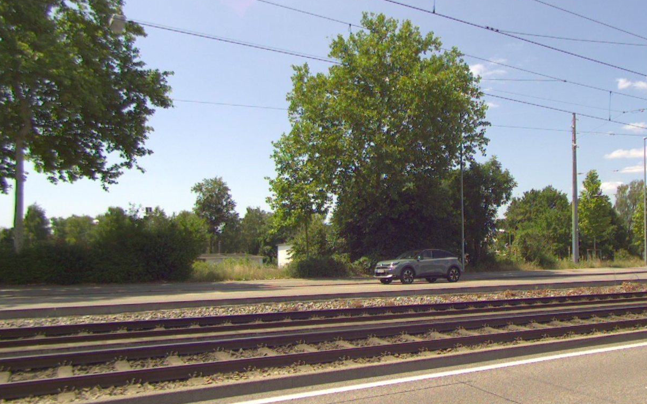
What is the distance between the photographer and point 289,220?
88.4 ft

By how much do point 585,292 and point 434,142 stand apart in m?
14.8

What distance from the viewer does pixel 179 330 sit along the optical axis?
8.95m

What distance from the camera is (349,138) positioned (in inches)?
1241

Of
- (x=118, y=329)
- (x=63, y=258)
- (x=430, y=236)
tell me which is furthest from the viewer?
(x=430, y=236)

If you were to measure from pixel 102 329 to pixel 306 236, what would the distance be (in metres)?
26.2

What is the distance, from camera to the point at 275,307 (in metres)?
12.5

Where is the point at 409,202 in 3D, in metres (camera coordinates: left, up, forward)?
(-5.14, -0.02, 31.02)

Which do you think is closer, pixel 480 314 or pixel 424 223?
pixel 480 314

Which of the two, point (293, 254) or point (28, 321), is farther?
point (293, 254)

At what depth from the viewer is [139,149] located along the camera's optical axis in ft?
81.3

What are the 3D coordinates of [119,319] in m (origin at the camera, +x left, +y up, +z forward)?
(3.86, -2.17, 10.23)

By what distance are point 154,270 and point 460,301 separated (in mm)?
15670

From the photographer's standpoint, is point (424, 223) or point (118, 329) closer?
point (118, 329)

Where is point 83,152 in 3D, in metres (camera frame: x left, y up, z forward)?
(11.25, 2.20, 25.95)

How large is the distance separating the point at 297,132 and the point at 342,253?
698 centimetres

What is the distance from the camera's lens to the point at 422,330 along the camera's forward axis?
9.49 meters

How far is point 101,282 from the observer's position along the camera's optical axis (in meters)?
21.6

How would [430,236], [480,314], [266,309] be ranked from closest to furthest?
[480,314] < [266,309] < [430,236]

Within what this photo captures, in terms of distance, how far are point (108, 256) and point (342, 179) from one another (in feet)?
40.1

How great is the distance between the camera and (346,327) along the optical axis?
353 inches

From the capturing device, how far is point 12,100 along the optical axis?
24.0m

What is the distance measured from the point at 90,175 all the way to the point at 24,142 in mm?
3256
